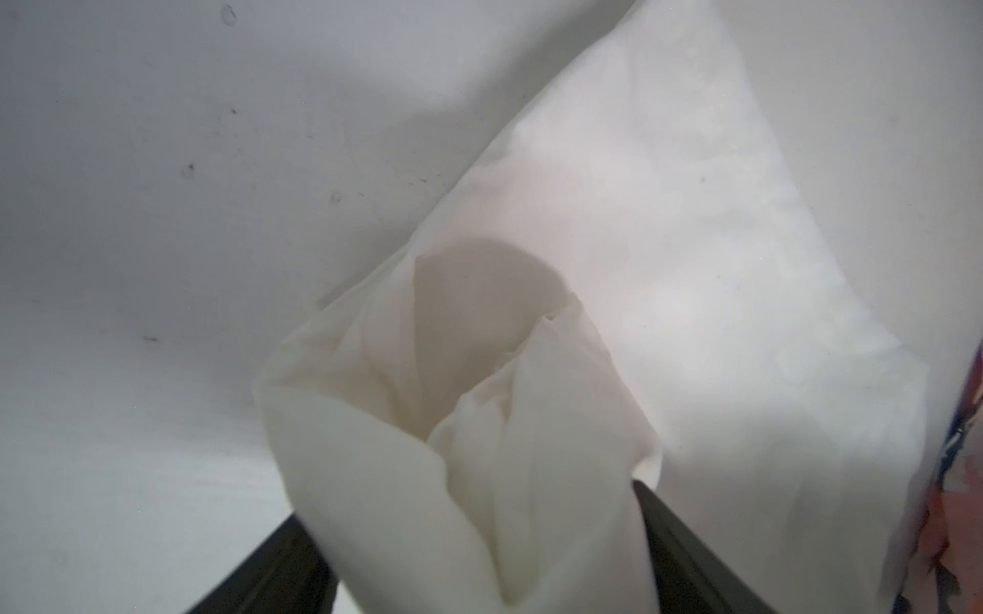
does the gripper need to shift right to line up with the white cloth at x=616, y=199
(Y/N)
Y
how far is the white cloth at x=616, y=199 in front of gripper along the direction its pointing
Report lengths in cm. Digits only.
7
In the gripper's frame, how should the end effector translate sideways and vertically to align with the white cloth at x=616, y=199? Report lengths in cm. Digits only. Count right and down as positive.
(5, -6)
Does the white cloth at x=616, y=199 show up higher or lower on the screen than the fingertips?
higher
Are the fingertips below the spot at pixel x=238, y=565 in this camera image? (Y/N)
N
